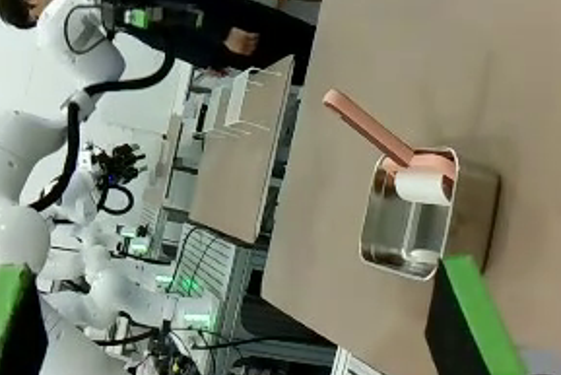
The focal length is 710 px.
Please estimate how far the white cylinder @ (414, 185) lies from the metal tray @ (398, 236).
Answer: 92 millimeters.
